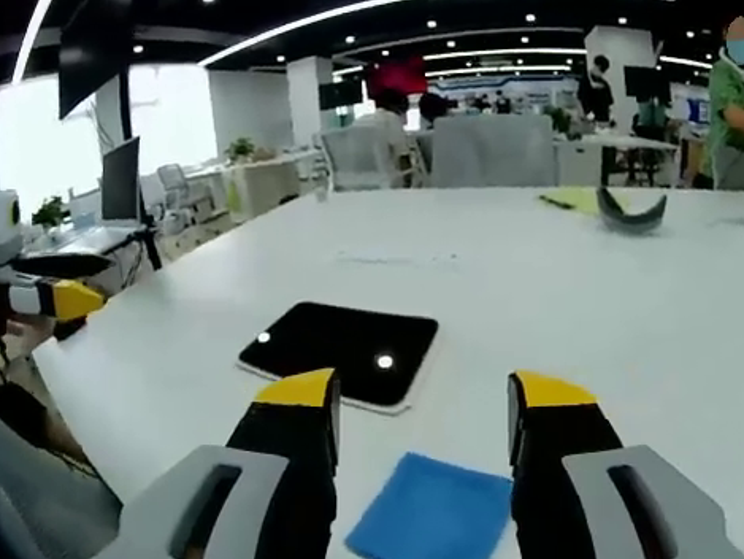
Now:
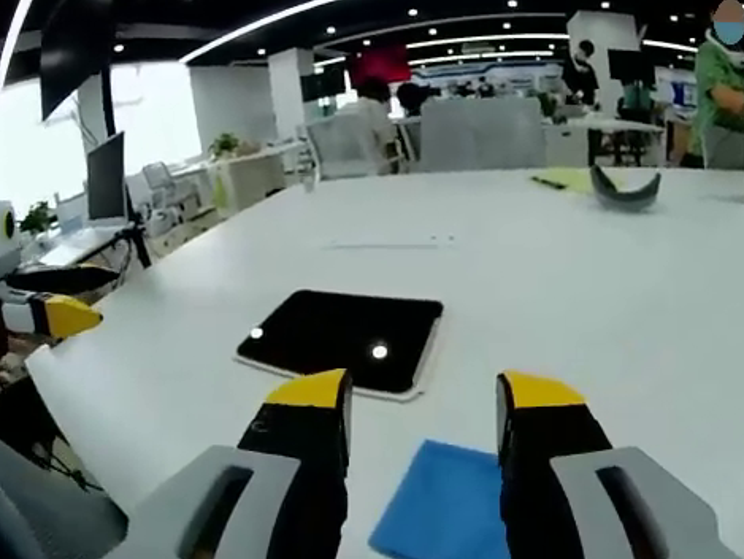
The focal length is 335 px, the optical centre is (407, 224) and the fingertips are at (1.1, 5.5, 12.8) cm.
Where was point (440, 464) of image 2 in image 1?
[420, 476]
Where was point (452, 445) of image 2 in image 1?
[433, 459]
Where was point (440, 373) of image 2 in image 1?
[429, 389]
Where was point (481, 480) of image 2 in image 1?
[458, 493]
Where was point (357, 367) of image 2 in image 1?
[351, 375]
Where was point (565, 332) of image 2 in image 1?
[557, 355]
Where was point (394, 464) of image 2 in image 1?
[376, 473]
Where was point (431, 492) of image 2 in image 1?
[410, 502]
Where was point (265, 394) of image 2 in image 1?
[255, 393]
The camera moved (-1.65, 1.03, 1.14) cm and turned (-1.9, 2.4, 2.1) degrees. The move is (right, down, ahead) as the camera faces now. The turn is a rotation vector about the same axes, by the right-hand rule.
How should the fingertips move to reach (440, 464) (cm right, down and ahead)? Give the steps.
In image 1: (420, 476)
Lens distortion: too large to triangulate
Estimated depth ≈ 20.4 cm
Right of the camera ≈ 2.5 cm
Down from the camera ≈ 18.1 cm
From the fingertips = (right, down, depth) − fingertips = (2.5, 18.1, 20.4) − (1.1, 5.5, 12.8) = (1.4, 12.6, 7.6) cm
Between the fingers? no
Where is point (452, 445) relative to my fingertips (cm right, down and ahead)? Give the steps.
In image 1: (433, 459)
Lens distortion: too large to triangulate
Estimated depth ≈ 21.6 cm
Right of the camera ≈ 3.5 cm
Down from the camera ≈ 17.1 cm
From the fingertips = (right, down, depth) − fingertips = (3.5, 17.1, 21.6) − (1.1, 5.5, 12.8) = (2.4, 11.6, 8.8) cm
Between the fingers? no
